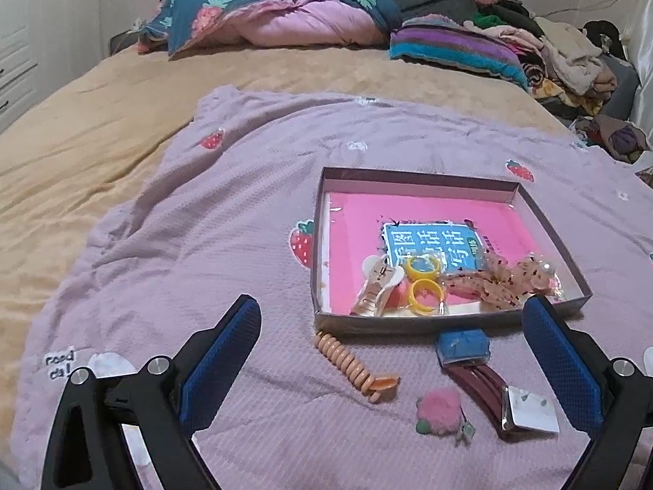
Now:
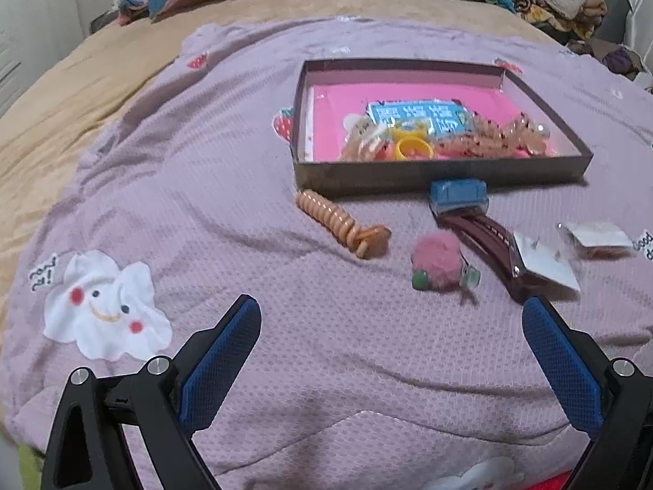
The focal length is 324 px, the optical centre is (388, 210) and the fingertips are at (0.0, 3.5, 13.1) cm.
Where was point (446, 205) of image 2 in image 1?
[452, 359]
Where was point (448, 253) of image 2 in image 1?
[450, 411]
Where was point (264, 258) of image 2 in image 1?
[286, 396]
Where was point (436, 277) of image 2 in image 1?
[438, 428]
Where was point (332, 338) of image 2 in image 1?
[346, 470]
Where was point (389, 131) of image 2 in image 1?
[404, 267]
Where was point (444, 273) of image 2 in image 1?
[445, 426]
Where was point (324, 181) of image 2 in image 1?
[341, 328]
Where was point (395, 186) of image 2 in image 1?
[406, 333]
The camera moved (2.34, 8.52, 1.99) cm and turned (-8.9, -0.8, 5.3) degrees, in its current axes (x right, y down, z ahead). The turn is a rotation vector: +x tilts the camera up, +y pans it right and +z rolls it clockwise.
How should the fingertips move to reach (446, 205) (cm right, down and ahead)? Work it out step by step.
In image 1: (452, 359)
Lens distortion: too large to triangulate
Depth by eye ~ 25.0 cm
Right of the camera = (x - centre x) * depth / focal length = (446 - 388) * 25.0 / 324 = 4.5 cm
Down from the camera = (y - centre y) * depth / focal length = (205 - 210) * 25.0 / 324 = -0.4 cm
Offset = (right, down, depth) - fingertips = (4.5, -0.4, 25.0) - (0.0, 3.5, 13.1) = (4.5, -3.9, 11.9) cm
Is that point where the fingertips would close? no
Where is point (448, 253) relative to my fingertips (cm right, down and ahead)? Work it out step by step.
In image 1: (450, 411)
Lens distortion: too large to triangulate
Depth by eye ~ 21.0 cm
Right of the camera = (x - centre x) * depth / focal length = (448 - 388) * 21.0 / 324 = 3.9 cm
Down from the camera = (y - centre y) * depth / focal length = (253 - 210) * 21.0 / 324 = 2.8 cm
Offset = (right, down, depth) - fingertips = (3.9, 2.8, 21.0) - (0.0, 3.5, 13.1) = (3.9, -0.7, 7.9) cm
Is that point where the fingertips would close? no
